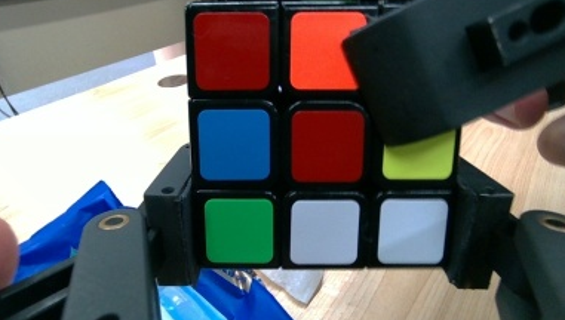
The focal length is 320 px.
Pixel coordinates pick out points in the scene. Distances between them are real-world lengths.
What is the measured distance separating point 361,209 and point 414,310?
0.135 m

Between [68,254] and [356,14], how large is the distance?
0.210 m

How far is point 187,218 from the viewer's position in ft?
0.250

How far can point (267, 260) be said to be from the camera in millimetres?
82

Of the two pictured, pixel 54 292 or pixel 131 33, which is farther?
pixel 131 33

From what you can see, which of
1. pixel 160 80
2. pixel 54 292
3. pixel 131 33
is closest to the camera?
pixel 54 292

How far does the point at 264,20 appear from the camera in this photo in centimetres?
6.8

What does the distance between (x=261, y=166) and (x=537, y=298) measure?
2.25 inches

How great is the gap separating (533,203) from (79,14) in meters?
1.599

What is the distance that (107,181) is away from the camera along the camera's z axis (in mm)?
278

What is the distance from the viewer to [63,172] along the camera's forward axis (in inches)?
11.46

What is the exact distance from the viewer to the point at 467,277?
7.8 centimetres

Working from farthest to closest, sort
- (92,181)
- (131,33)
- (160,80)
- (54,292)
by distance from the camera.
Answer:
(131,33)
(160,80)
(92,181)
(54,292)

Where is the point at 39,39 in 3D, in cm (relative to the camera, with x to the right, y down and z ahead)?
(-94.9, -47.2, 121.1)

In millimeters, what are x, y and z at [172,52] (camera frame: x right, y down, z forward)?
(-594, -581, 1707)

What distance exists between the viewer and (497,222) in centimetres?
7.3

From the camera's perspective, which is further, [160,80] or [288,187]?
[160,80]

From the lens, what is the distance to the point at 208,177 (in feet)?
0.255

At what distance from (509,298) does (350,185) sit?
4.0cm

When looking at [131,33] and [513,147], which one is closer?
[513,147]

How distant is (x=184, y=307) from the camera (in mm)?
161

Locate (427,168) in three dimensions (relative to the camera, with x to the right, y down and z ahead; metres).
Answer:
(0.034, 0.002, 0.076)

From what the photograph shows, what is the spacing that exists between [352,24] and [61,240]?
0.676 feet
